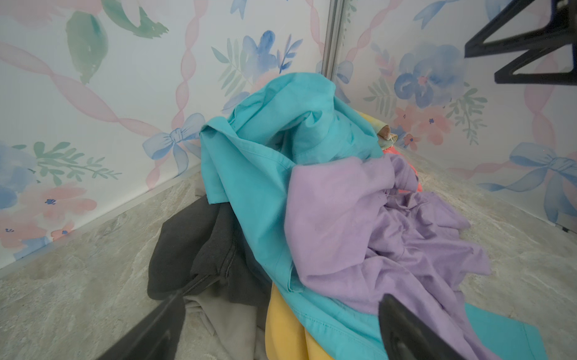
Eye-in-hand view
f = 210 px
1. how far is it the spot at (487, 29) to the dark grey garment at (196, 239)
I need it in metres. Just the number.
0.423
2. What's the spatial distance between the spot at (133, 333) and the spot at (391, 348)? I need it in metres. Just the number.
0.096
3. Distance between the spot at (153, 208) and the spot at (475, 133) please
I need it in metres. Just the number.
0.742
4. Give me the depth of the spot at (391, 348). I need it in metres. Just the number.
0.085
5. For this image, determine the depth of the dark grey garment at (196, 239). I need it in metres. Just the number.
0.319
6. Which of the spot at (133, 333) or the spot at (345, 44) is the shorter distance from the camera?
spot at (133, 333)
